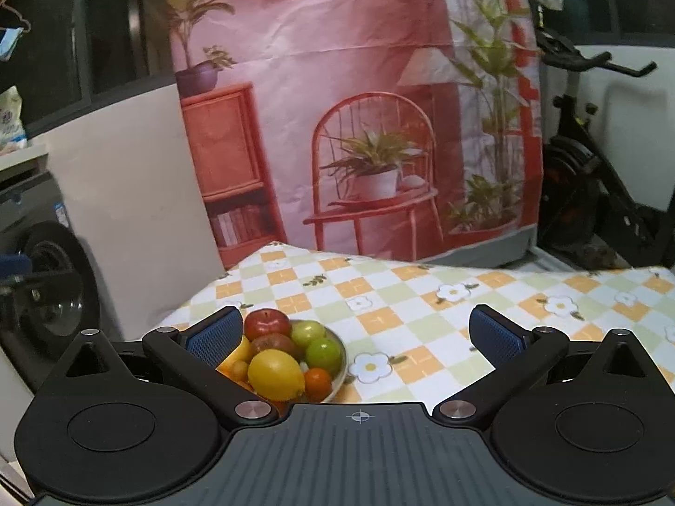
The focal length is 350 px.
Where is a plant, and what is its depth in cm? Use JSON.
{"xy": [373, 153], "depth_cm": 105.1}
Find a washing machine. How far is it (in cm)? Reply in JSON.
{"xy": [60, 250], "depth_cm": 90.7}
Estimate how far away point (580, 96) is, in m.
1.149
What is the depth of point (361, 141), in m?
1.026
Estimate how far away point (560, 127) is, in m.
1.218
